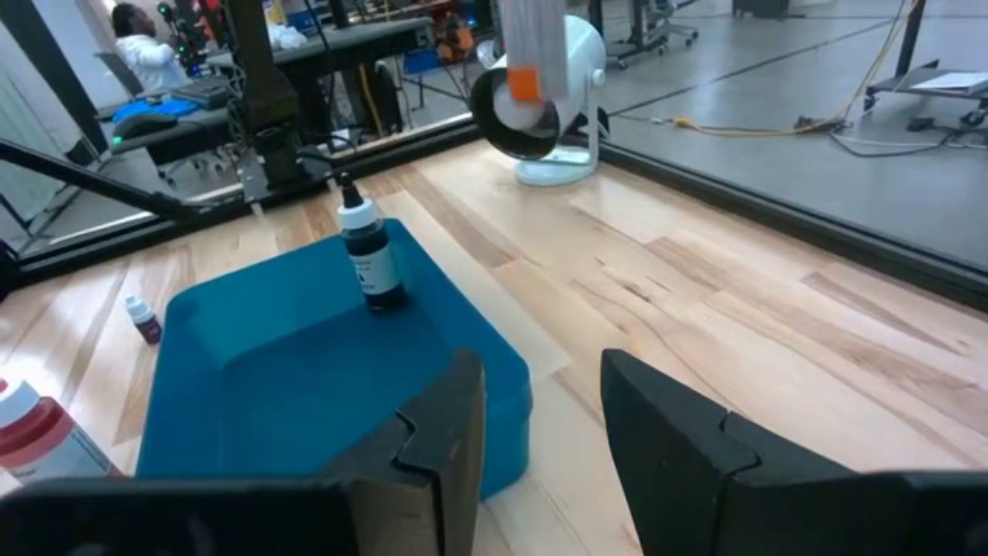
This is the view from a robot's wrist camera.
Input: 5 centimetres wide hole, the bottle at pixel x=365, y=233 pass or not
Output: Yes
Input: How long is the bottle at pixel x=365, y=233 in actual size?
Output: 11.5 centimetres
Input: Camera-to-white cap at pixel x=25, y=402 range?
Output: 26.4 centimetres
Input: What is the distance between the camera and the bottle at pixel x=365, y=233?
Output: 39.0 centimetres
